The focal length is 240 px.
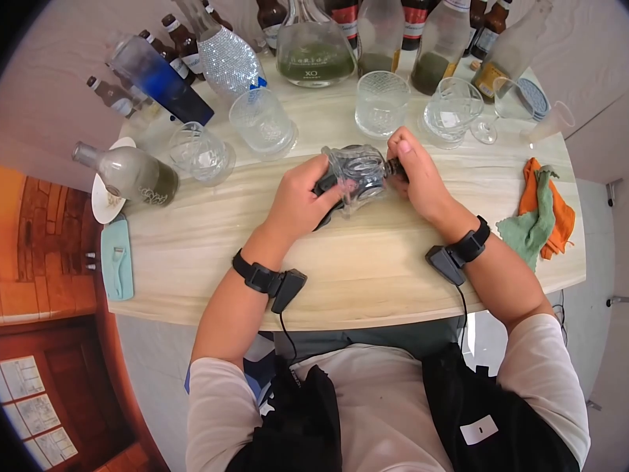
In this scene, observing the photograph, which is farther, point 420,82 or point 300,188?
point 420,82

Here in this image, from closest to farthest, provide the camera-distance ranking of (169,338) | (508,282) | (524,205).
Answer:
(508,282) < (524,205) < (169,338)

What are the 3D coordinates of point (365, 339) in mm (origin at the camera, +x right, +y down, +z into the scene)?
(104, 217, 468)

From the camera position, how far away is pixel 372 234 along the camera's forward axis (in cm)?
36.8

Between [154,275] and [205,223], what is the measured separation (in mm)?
171

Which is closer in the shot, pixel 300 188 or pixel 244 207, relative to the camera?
pixel 300 188

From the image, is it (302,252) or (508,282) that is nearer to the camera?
(508,282)

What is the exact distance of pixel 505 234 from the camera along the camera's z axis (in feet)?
1.06

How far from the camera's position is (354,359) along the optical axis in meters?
0.43

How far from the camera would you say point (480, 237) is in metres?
0.28

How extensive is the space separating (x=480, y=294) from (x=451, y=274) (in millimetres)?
72

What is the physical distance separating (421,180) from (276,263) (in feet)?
0.75

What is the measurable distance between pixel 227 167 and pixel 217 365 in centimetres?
33.0

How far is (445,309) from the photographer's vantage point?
33.7 centimetres

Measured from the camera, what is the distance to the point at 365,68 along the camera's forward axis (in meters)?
0.35

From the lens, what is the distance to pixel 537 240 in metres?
0.29

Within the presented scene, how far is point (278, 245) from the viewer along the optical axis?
336 millimetres

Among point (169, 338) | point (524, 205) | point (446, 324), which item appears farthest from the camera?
point (169, 338)

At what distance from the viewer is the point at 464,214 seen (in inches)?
11.64

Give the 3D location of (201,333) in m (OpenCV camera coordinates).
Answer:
(-0.178, 0.150, 0.327)

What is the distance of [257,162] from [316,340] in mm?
381

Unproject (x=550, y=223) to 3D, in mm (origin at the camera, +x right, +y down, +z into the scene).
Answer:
(411, -25, 273)

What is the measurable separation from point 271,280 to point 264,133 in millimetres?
231
